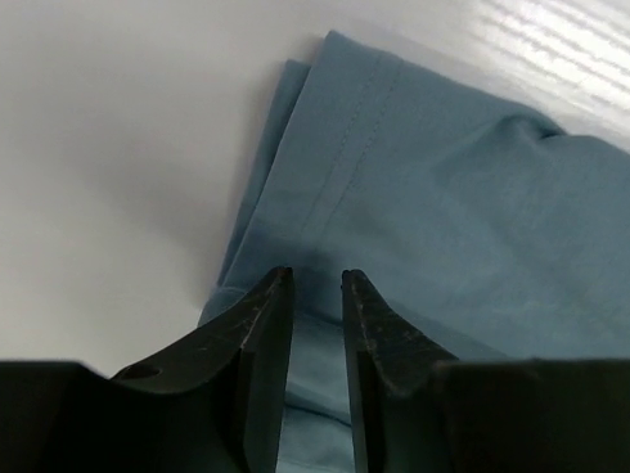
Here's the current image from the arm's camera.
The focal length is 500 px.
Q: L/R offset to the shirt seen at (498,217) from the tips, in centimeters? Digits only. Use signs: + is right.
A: 5.8
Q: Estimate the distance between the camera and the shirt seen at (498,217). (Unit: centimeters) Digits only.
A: 15.9
